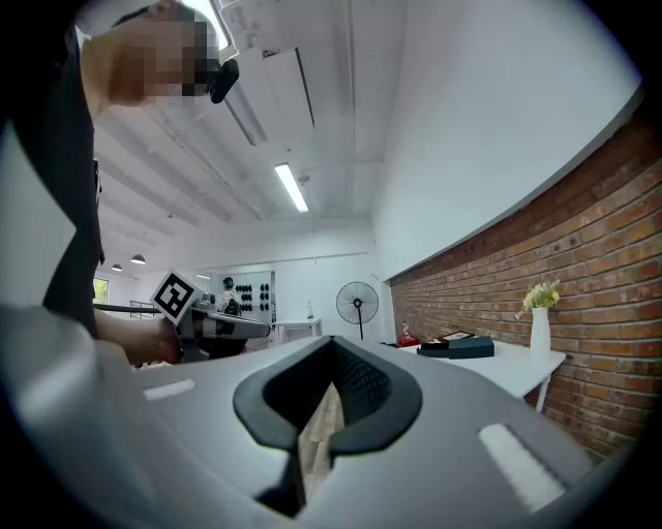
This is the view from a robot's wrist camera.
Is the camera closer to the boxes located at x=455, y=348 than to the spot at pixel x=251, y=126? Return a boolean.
True
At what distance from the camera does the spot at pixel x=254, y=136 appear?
Around 132.5 centimetres
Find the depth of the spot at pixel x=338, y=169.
Around 237.9 centimetres
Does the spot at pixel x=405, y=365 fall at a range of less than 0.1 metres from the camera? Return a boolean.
True
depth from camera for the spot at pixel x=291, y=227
Around 392.7 centimetres
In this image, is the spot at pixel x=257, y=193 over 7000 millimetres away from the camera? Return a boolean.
False
